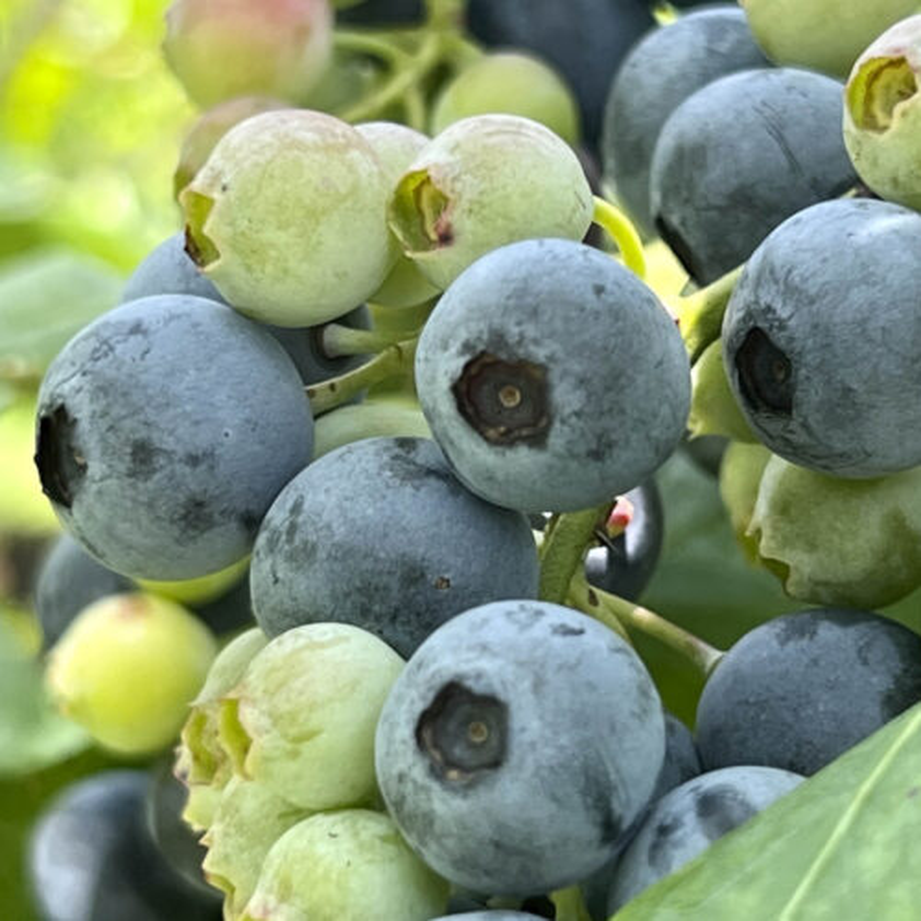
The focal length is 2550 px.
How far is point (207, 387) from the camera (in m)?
0.146
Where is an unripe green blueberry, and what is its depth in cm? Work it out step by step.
Position in the image: (290, 218)
Opposite edges: (266, 113), (315, 323)
Span in the image = sqrt((315 - 266)**2 + (323 - 113)**2) = 216 px
Real span ~ 1.2 cm
Depth = focal length * real span / span in the image = 2550 * 1.2 / 216 = 14.2 cm
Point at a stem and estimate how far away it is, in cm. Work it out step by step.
Position in the image: (649, 625)
Opposite edges: (573, 584), (717, 662)
Span in the image = sqrt((717 - 573)**2 + (662 - 584)**2) = 164 px
Real span ~ 1.0 cm
Depth = focal length * real span / span in the image = 2550 * 1.0 / 164 = 15.5 cm
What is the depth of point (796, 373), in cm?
13.9
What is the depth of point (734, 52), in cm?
17.9
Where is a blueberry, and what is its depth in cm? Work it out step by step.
Position in the image: (520, 748)
Opposite edges: (443, 874), (590, 619)
Span in the image = sqrt((590 - 443)**2 + (874 - 619)**2) = 294 px
Real span ~ 1.5 cm
Depth = focal length * real span / span in the image = 2550 * 1.5 / 294 = 13.0 cm
